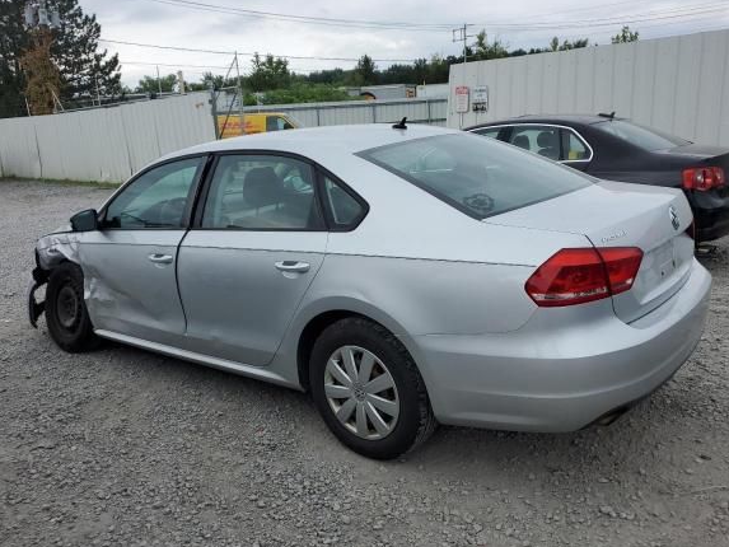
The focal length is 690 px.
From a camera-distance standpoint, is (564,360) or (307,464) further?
(307,464)

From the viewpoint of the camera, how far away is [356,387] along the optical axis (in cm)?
319

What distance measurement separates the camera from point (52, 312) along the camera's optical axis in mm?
5129

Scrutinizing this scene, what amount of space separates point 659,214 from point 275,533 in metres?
2.15

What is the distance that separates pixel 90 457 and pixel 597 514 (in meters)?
2.49

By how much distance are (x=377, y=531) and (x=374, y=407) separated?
56 centimetres

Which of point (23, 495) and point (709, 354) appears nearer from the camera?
point (23, 495)

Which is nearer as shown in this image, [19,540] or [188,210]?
[19,540]

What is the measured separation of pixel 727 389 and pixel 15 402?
4230mm

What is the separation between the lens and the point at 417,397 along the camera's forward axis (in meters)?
2.98

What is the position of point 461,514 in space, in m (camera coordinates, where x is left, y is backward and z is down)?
(-0.41, -2.89, 1.02)

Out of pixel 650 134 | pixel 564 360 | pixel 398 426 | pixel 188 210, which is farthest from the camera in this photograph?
pixel 650 134

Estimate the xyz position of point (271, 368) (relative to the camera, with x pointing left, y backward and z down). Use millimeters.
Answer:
(488, -3604, 498)

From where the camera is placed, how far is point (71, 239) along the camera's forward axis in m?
4.82

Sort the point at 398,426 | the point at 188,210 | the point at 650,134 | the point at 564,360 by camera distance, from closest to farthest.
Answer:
the point at 564,360 < the point at 398,426 < the point at 188,210 < the point at 650,134

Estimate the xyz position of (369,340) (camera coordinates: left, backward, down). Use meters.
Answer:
(-0.02, -3.05, 0.30)

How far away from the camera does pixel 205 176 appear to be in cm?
400

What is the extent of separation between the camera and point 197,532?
9.44 ft

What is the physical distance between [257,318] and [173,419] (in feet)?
2.96

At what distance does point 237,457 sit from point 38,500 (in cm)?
92

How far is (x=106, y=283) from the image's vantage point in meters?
4.52

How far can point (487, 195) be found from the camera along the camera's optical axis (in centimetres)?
316

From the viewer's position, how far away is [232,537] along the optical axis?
2832 millimetres
